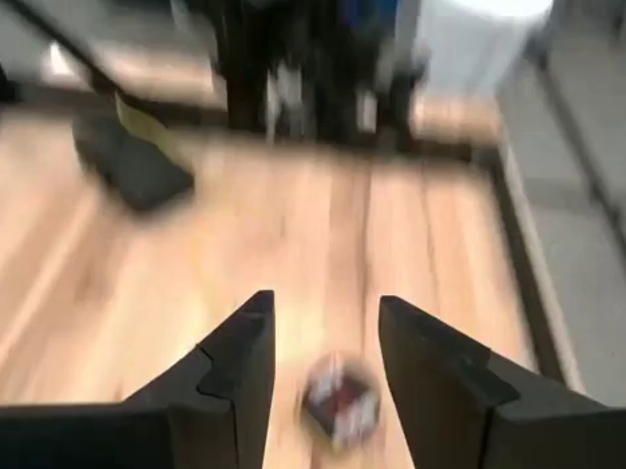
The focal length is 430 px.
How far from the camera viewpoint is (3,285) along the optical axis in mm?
437

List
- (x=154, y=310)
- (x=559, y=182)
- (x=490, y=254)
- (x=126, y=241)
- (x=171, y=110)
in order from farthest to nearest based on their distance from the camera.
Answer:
(x=559, y=182)
(x=171, y=110)
(x=490, y=254)
(x=126, y=241)
(x=154, y=310)

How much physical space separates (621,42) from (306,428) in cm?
334.5

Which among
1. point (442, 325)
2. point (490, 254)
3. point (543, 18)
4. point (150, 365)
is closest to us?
point (442, 325)

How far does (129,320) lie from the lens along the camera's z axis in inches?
17.06

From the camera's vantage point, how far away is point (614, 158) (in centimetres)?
203.7

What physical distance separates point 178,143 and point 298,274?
0.888 ft

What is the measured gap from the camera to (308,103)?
17.55 inches

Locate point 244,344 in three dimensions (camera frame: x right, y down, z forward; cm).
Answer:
(-1.2, 1.9, 7.6)

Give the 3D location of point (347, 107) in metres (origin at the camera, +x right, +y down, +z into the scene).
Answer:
(0.032, -0.123, 0.423)

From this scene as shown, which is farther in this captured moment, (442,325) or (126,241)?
(126,241)

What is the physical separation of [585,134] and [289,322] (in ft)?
7.231

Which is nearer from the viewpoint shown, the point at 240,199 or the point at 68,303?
the point at 68,303

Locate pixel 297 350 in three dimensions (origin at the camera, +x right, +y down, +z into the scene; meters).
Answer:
(-0.016, 0.118, 0.439)

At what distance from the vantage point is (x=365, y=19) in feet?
1.296

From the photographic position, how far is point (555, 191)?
1.845 meters

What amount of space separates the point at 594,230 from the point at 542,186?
0.260 metres

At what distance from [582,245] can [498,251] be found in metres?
1.355

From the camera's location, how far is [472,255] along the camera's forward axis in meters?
0.549

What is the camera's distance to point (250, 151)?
2.020 ft

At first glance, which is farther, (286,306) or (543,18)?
(543,18)

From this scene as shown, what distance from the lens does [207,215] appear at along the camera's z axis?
0.533 metres

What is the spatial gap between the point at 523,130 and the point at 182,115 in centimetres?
191.2
